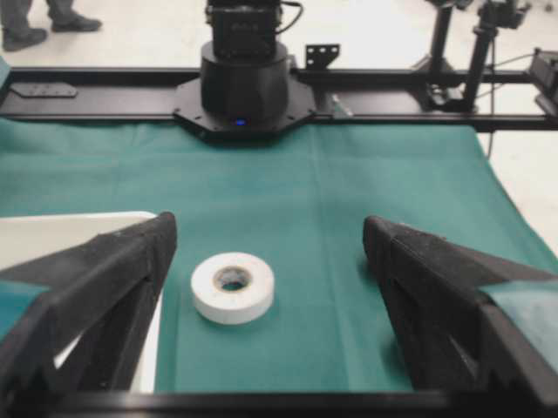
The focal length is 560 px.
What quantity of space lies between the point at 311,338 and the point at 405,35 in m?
2.811

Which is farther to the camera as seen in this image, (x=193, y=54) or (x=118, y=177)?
(x=193, y=54)

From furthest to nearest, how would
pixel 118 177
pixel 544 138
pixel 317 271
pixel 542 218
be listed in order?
pixel 544 138, pixel 542 218, pixel 118 177, pixel 317 271

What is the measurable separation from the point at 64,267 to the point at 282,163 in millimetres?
615

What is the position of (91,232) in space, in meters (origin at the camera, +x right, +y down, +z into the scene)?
(-0.178, 0.028, 0.555)

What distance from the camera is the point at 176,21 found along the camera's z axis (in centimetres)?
326.9

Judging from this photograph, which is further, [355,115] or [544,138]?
[544,138]

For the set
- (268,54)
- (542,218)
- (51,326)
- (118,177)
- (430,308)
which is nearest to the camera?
(51,326)

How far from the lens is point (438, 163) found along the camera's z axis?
0.735 meters

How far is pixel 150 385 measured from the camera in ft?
1.290

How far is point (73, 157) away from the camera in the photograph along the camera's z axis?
722 mm

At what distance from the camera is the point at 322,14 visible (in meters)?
3.283

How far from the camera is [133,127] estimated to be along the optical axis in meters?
0.788

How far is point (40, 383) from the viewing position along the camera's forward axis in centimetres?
9.1

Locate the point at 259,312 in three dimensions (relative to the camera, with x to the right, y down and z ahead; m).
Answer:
(-0.010, 0.097, 0.502)

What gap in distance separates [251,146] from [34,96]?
37.1 cm

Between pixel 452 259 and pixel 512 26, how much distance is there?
2.633 feet

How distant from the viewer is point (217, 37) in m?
0.743

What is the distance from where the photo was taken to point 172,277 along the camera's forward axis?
1.789 feet

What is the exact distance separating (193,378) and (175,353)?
3.1 cm

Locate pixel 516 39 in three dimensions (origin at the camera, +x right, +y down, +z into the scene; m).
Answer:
(1.285, -0.863, 2.878)

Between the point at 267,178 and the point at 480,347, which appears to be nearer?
the point at 480,347

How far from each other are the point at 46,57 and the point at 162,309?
264.9cm
